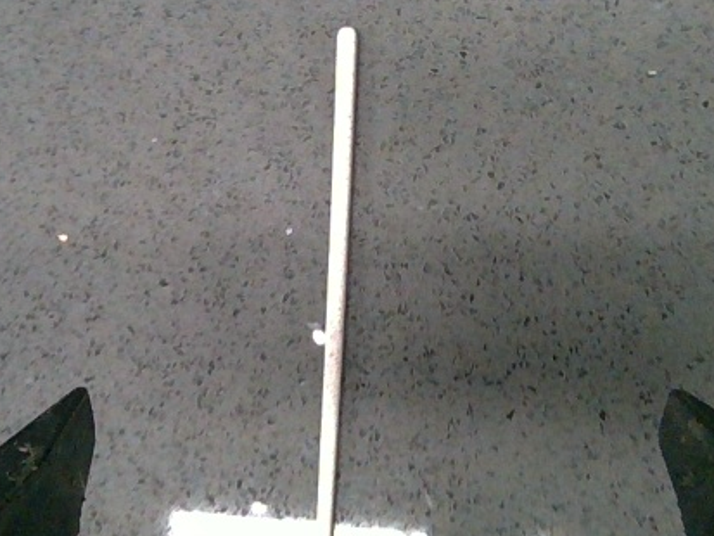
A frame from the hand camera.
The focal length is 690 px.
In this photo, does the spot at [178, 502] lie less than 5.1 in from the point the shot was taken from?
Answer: no
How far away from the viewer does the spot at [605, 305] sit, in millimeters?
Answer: The camera is separated from the spot at [605, 305] by 237 mm.
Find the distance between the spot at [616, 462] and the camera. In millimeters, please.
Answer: From the lens, the spot at [616, 462] is about 229 mm away.
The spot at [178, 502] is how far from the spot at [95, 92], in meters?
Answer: The spot at [95, 92] and the spot at [178, 502] sit about 0.166 m from each other.
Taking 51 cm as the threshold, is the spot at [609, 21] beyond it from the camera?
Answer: no
